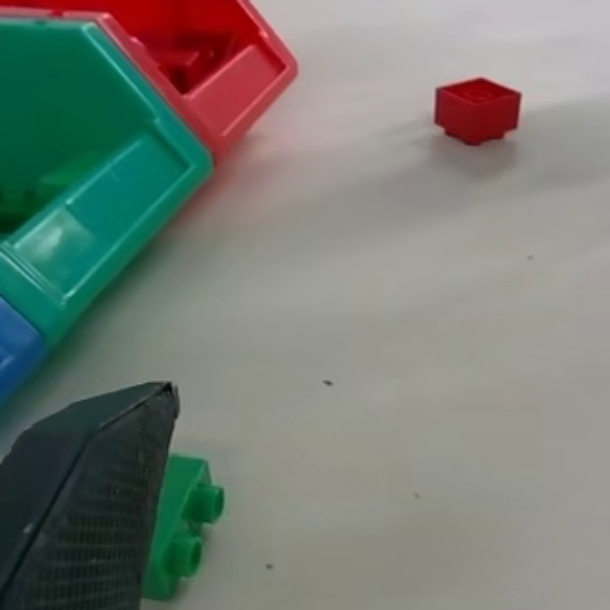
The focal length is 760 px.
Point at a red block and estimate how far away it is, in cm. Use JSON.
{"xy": [475, 109], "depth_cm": 35.8}
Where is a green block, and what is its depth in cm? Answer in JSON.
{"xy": [194, 501], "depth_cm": 17.3}
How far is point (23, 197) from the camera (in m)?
0.291
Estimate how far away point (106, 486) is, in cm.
7.6
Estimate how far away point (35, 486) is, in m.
0.067
